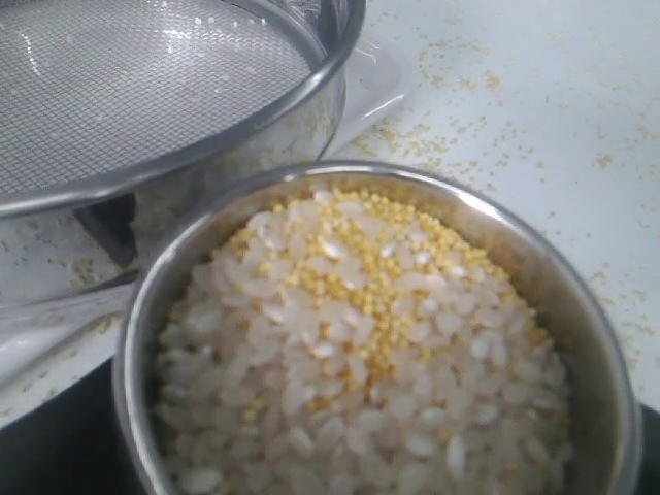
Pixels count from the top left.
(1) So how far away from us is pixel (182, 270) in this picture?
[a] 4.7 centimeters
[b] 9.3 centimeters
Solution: [b] 9.3 centimeters
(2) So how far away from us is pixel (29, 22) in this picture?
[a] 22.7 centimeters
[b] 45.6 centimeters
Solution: [a] 22.7 centimeters
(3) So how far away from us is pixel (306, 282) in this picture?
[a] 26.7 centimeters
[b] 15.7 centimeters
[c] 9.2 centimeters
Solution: [c] 9.2 centimeters
